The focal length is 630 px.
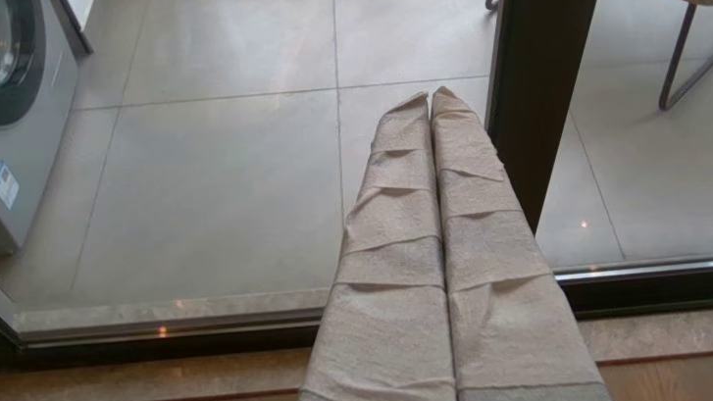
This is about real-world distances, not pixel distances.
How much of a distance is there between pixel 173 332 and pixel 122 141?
0.477 m

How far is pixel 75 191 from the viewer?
52.52 inches

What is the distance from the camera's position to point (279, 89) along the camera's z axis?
57.26 inches

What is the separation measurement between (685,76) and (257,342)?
3.551 ft

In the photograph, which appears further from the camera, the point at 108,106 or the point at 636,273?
the point at 108,106

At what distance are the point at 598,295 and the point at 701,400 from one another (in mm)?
224

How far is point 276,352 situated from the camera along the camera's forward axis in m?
1.161

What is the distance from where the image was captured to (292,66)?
1497 mm

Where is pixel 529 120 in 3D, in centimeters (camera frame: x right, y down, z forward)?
(19.9, -8.9, 72.5)

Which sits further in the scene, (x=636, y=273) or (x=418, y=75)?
(x=418, y=75)

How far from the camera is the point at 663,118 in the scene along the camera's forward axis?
1.339 m

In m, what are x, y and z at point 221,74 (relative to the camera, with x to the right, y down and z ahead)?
(-0.315, -0.291, 1.500)

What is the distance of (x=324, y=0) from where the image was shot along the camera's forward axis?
1631 millimetres

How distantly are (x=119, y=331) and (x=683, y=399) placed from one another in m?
0.966

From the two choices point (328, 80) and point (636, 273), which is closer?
point (636, 273)

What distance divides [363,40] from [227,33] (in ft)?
1.123

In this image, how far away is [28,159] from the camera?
1.264 meters

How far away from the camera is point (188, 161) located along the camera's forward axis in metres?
1.358

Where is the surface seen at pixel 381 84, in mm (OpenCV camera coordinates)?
(60, -257, 1444)

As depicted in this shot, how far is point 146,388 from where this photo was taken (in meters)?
1.143

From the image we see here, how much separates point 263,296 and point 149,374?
236 mm
